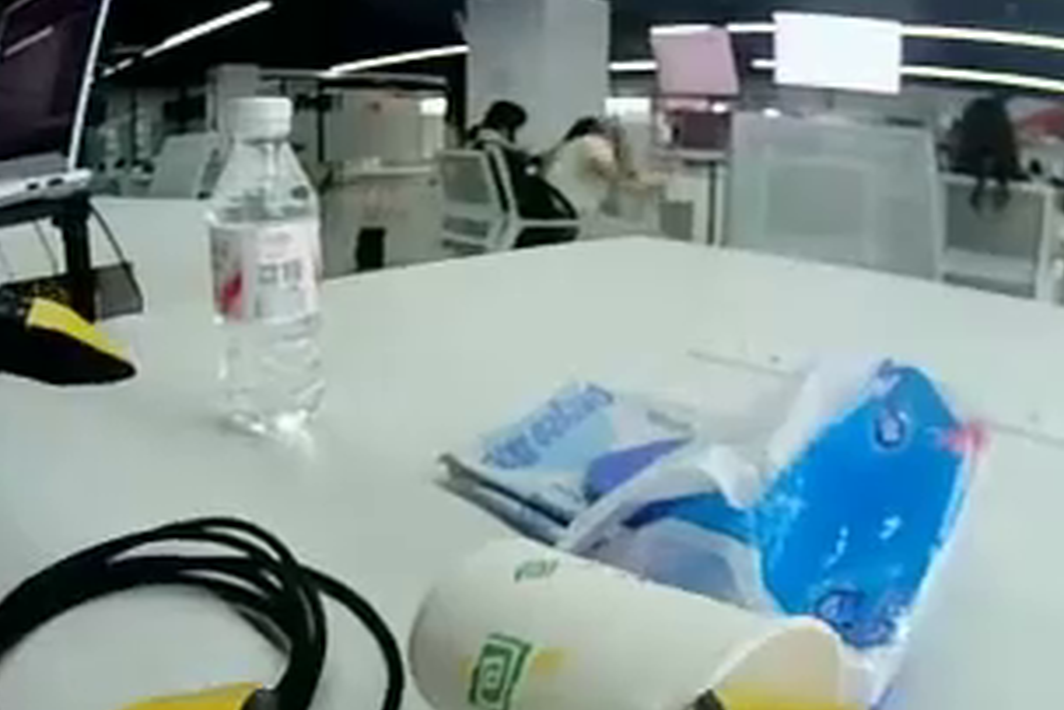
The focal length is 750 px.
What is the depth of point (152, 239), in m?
2.011
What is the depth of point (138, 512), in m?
0.302
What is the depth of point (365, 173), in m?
4.910
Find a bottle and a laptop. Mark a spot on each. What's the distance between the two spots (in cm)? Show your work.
Bottle: pixel (267, 316), depth ≈ 36.4 cm
Laptop: pixel (40, 75), depth ≈ 67.7 cm
Gap across the image ≈ 48.0 cm
Depth gap = 67.7 - 36.4 = 31.3 cm
Total distance = √(gap across the image² + depth gap²) = √(48.0² + 31.3²) = 57.3 cm
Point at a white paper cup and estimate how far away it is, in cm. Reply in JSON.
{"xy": [586, 697], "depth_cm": 11.4}
